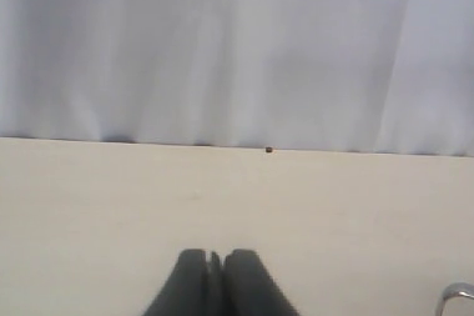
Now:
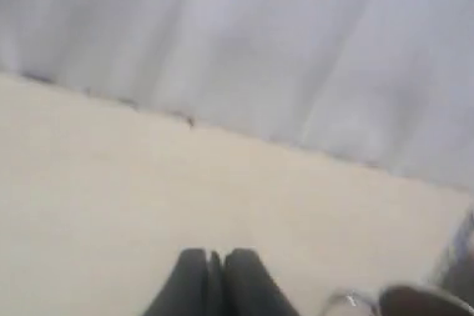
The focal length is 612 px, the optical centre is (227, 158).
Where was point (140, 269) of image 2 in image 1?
hidden
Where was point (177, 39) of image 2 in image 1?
[237, 72]
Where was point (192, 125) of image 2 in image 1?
[269, 153]
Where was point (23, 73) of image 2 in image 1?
[104, 138]
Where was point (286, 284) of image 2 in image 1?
[394, 289]
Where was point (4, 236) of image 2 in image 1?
[114, 290]
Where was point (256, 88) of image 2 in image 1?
[323, 101]
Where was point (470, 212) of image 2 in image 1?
out of view
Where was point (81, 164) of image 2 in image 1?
[171, 209]
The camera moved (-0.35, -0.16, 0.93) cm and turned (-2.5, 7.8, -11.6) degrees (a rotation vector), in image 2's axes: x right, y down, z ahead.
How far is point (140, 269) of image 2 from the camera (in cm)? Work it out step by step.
In image 1: hidden, so can't triangulate
Depth by eye: about 43.4 cm
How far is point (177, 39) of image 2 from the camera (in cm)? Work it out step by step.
In image 1: (237, 72)
Lens distortion: small
Without the rotation = (237, 72) rotated by (2.5, -7.8, 11.6) degrees = (174, 40)
Disparity in x = 174 - 177 = -3 px, too small to triangulate
Depth by eye: about 62.8 cm
